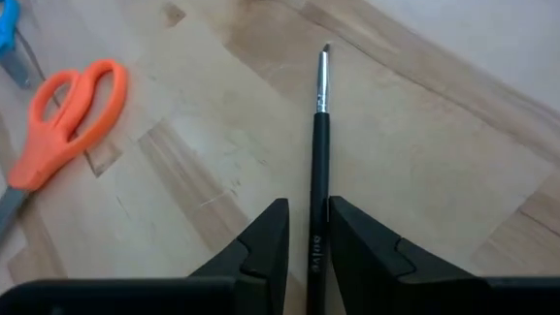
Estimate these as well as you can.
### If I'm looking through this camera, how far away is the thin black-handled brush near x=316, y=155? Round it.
5 in

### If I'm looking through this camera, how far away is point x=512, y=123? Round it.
4 in

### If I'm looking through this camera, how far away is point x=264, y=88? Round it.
6 in

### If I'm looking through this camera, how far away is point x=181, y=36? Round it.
7 in

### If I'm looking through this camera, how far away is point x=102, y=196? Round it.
6 in

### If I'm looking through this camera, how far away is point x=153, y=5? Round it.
7 in

